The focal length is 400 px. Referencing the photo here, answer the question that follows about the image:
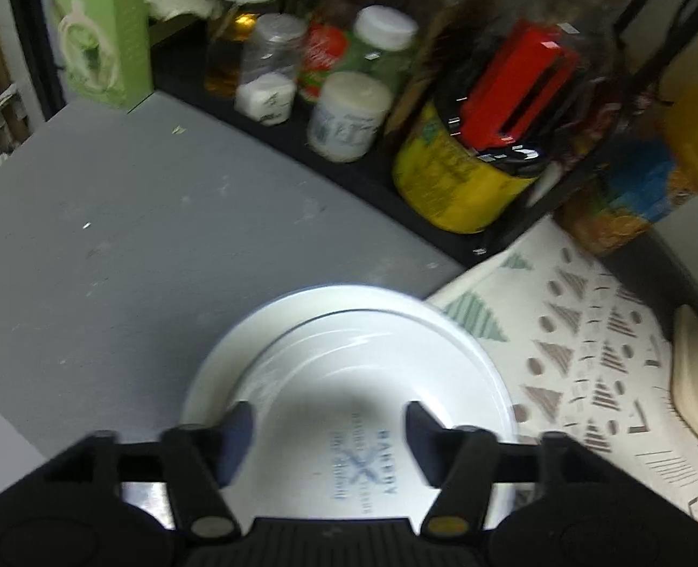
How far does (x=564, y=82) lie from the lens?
0.197 metres

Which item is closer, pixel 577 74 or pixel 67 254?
pixel 577 74

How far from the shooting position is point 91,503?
5.3cm

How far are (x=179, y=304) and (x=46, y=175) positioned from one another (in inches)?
6.88

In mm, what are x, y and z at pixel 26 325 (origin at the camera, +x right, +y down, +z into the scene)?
(-221, 25, 210)

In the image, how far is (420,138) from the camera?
0.274 metres

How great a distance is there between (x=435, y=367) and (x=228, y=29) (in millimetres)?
297

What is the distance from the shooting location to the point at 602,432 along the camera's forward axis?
0.302 meters

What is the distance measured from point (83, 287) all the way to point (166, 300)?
0.209 ft

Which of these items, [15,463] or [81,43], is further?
[81,43]

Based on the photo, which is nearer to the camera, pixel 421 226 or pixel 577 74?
pixel 577 74

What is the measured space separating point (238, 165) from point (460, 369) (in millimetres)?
228

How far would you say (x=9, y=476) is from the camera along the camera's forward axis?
16.7cm

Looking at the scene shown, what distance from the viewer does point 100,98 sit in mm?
292

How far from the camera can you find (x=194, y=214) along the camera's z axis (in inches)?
11.05

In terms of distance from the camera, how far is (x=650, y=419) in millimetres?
330

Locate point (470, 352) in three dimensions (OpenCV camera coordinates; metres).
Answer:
(0.075, 0.041, 0.236)

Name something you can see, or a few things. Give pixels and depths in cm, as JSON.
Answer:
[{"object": "grey bench", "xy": [119, 235], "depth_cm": 25.7}, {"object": "larger white round plate", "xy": [227, 359], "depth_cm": 20.7}]
